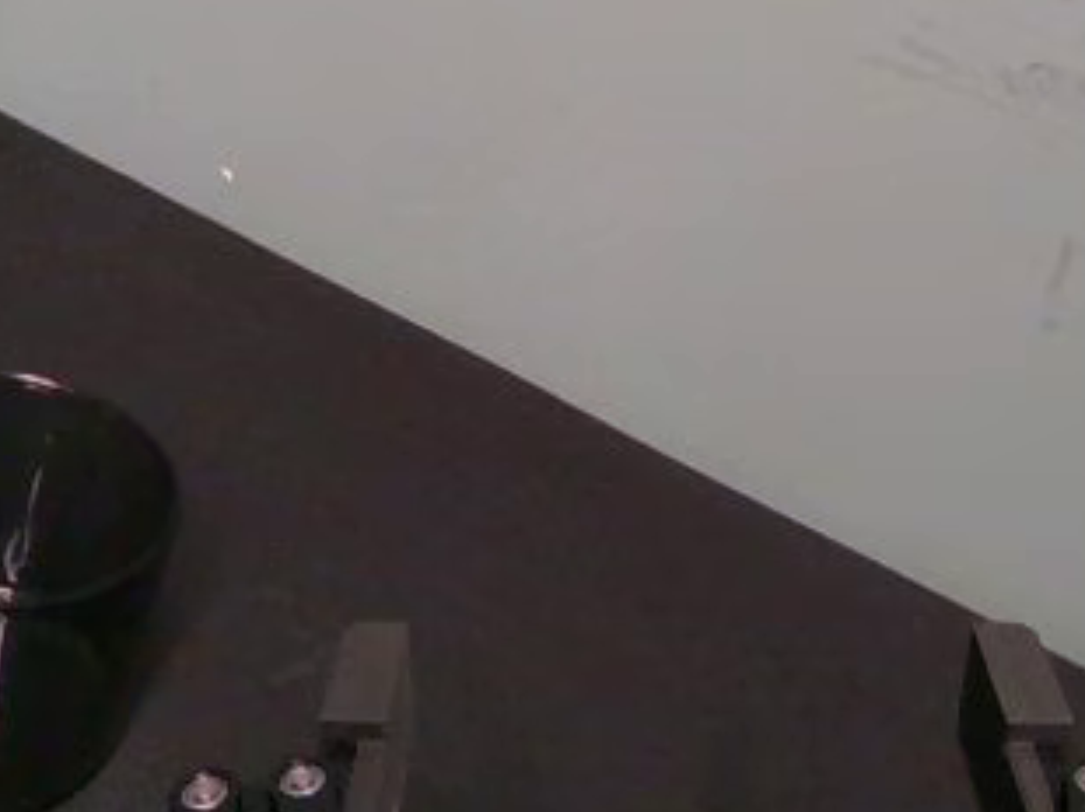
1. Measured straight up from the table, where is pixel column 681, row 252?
2.2 inches
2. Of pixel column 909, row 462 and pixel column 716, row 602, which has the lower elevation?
Pixel column 716, row 602
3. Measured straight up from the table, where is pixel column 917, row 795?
0.0 inches
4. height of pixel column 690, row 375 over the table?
0.8 inches
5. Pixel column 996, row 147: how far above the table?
5.0 inches
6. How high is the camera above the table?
9.4 inches
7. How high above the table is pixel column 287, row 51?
2.4 inches
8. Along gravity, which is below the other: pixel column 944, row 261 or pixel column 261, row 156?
Pixel column 261, row 156
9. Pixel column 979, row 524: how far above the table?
0.6 inches
